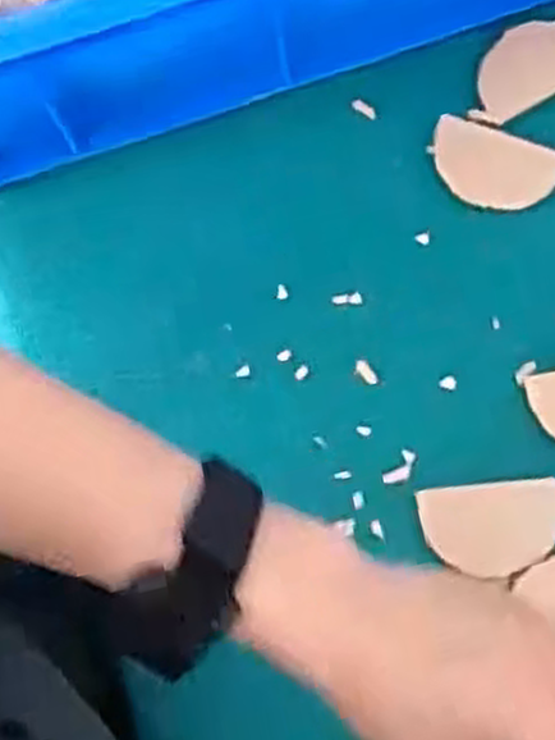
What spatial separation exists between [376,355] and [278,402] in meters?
0.06

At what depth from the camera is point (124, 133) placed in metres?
0.53

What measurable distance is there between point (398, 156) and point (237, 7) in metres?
0.12

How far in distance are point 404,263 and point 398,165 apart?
0.182 feet

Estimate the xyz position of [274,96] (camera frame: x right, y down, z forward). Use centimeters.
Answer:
(-0.1, -15.1, 55.0)

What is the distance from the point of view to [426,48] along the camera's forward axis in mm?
542

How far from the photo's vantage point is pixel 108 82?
48.7 cm

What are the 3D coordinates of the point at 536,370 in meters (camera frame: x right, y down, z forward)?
(0.131, 0.000, 0.501)

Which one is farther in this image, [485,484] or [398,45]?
[398,45]

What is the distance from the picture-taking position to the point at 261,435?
509mm

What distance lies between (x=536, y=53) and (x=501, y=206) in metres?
0.09

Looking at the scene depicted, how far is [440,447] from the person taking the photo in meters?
0.49

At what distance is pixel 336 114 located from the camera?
550 mm

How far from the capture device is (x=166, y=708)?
0.47 metres

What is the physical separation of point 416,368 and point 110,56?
8.29 inches

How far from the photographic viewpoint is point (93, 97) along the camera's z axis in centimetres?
49.4

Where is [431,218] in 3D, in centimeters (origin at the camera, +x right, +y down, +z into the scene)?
(8.2, -8.1, 52.7)

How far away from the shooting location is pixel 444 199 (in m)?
0.53

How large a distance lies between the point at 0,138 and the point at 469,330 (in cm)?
25.3
